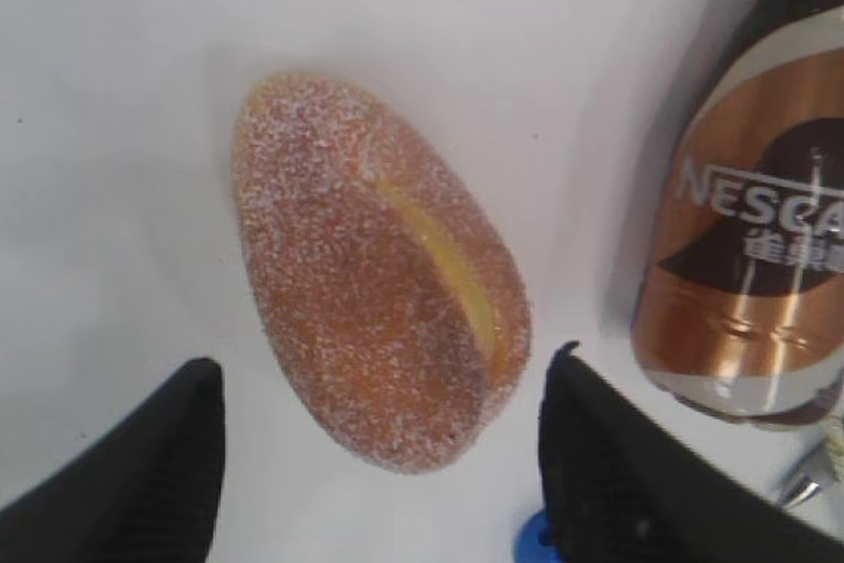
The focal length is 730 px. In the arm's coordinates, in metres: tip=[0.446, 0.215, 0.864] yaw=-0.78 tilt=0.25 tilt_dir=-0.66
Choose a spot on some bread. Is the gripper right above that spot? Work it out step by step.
Bread: pixel (388, 286)
Spot straight below the gripper: (340, 311)
Gap right in the picture ≈ 0.010 m
Gap up in the picture ≈ 0.004 m
Picture right, in the arm's axes = (cos(yaw), sin(yaw)) = (cos(-0.78), sin(-0.78)) = (0.711, -0.703)
Picture up, in the arm's axes = (-sin(yaw), cos(yaw)) = (0.703, 0.711)
Move = gap right × picture right + gap up × picture up = 0.010 × (0.711, -0.703) + 0.004 × (0.703, 0.711) = (0.010, -0.004) m
Target = tip + move = (0.446, 0.215) + (0.010, -0.004) = (0.456, 0.211) m
Length of the move = √(0.010² + (-0.004)²) = 0.011 m
Lined up (within 0.02 m)? 0.011 < 0.02, so yes
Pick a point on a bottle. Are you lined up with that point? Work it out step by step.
Bottle: pixel (741, 311)
Spot straight below the gripper: (340, 311)
Gap right in the picture ≈ 0.107 m
Gap up in the picture ≈ -0.015 m
Picture right, in the arm's axes = (cos(yaw), sin(yaw)) = (cos(-0.78), sin(-0.78)) = (0.711, -0.703)
Picture up, in the arm's axes = (-sin(yaw), cos(yaw)) = (0.703, 0.711)
Move = gap right × picture right + gap up × picture up = 0.107 × (0.711, -0.703) + (-0.015) × (0.703, 0.711) = (0.066, -0.086) m
Target = tip + move = (0.446, 0.215) + (0.066, -0.086) = (0.512, 0.129) m
Length of the move = √(0.066² + (-0.086)²) = 0.108 m
Lined up (within 0.02 m)? 0.108 ≥ 0.02, so no
